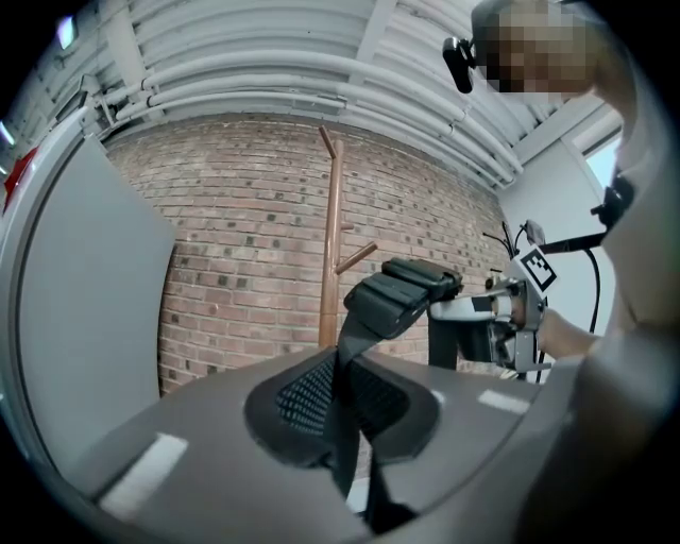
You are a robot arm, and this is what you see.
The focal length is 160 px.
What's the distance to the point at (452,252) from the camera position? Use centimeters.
86.3 centimeters.
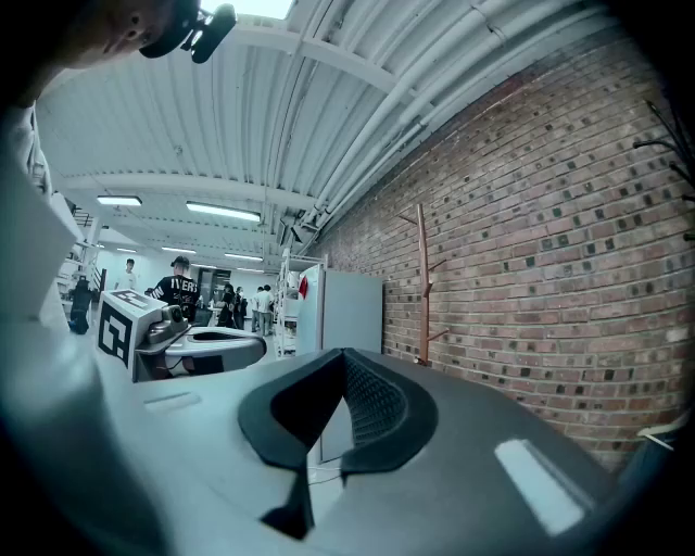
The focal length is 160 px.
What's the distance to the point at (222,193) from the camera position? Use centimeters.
195.7 centimeters.
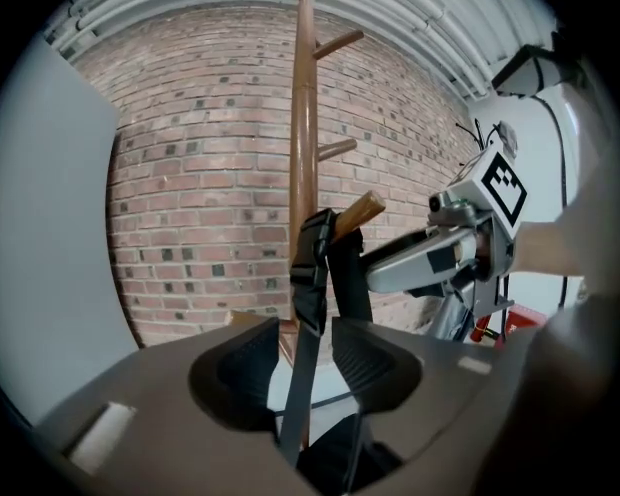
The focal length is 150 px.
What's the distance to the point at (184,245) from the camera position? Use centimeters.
40.4 centimeters.
